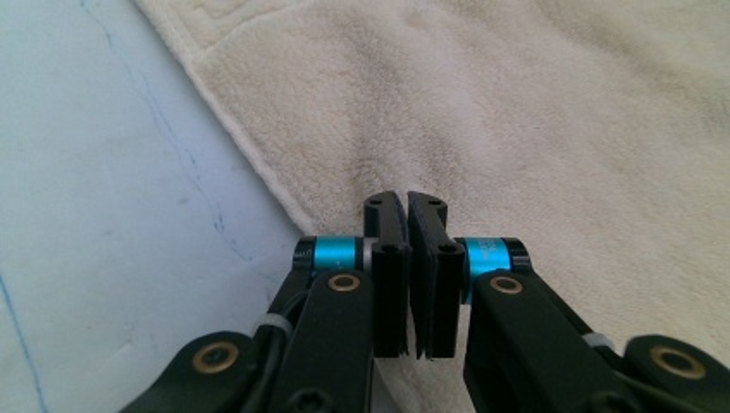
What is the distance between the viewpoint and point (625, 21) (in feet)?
0.611

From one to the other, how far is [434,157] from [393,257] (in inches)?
2.40

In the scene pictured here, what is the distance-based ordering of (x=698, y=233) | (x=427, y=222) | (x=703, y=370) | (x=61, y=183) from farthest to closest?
1. (x=698, y=233)
2. (x=61, y=183)
3. (x=427, y=222)
4. (x=703, y=370)

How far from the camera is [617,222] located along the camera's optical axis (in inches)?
5.21

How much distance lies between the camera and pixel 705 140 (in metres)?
0.158

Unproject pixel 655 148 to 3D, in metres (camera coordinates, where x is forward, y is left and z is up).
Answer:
(0.148, -0.115, 0.023)

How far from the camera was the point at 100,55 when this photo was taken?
0.435 ft

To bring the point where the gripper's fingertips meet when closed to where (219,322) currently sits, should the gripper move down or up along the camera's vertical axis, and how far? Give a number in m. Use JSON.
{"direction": "down", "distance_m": 0.023}

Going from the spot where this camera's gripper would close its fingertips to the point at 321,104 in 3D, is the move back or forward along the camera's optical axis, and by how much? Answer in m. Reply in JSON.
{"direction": "forward", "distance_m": 0.022}

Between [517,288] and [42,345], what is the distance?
4.38 inches

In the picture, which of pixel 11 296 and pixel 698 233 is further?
pixel 698 233

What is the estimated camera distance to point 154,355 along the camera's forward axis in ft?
0.306

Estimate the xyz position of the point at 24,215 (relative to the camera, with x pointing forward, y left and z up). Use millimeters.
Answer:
(104, 95, -3)

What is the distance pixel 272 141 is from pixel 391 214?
0.187 ft

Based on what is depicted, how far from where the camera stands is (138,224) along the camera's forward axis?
10.7 centimetres

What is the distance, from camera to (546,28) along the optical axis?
0.575ft

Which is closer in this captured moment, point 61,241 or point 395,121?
point 61,241

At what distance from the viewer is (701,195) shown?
144 millimetres

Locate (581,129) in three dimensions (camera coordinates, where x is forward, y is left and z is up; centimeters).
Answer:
(14.6, -8.5, 3.0)

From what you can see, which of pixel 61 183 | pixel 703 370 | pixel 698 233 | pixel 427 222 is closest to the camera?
pixel 703 370

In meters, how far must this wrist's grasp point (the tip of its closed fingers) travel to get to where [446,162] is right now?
0.032

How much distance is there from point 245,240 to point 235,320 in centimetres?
2.3

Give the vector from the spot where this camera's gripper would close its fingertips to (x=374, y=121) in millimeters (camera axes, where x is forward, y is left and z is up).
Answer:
(20, 6, 38)

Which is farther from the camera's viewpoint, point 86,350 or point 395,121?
point 395,121

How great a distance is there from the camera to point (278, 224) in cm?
11.3

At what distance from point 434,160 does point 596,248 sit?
6.3 cm
